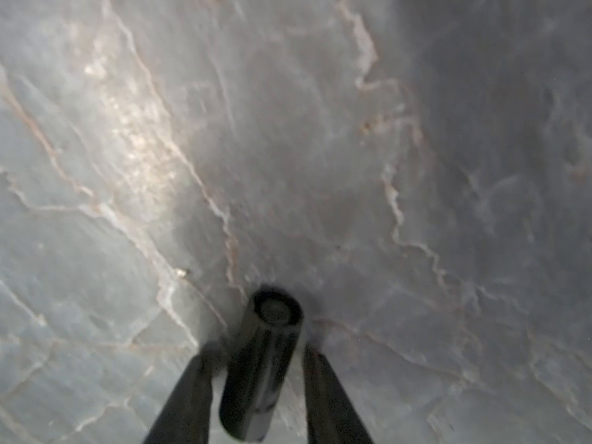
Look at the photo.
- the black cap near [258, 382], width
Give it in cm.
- 1.4 cm
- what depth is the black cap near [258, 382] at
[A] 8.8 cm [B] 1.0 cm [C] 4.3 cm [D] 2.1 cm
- A
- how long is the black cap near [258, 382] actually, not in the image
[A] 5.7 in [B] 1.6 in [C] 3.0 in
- B
